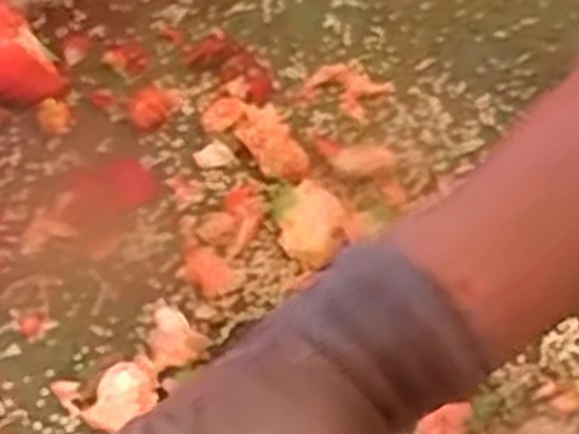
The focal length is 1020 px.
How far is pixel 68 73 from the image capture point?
0.645m

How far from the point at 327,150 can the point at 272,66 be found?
0.083 m

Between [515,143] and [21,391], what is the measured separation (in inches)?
11.66

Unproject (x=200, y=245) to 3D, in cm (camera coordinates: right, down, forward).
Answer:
(-5.0, 1.6, 56.9)

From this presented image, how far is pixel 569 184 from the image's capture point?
337 mm

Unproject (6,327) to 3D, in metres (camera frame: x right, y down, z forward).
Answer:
(-0.150, 0.058, 0.533)

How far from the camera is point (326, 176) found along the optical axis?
603 mm

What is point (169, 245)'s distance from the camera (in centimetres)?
56.8

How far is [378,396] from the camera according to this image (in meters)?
0.329

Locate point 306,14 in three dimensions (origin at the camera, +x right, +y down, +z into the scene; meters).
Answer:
(0.011, -0.138, 0.692)

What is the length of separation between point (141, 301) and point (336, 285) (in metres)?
0.236

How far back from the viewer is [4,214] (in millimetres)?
587

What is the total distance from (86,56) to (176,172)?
0.404 feet

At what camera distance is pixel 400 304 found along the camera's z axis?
0.333 m

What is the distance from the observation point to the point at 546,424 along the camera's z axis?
1.671 ft

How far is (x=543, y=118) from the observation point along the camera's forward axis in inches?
13.73
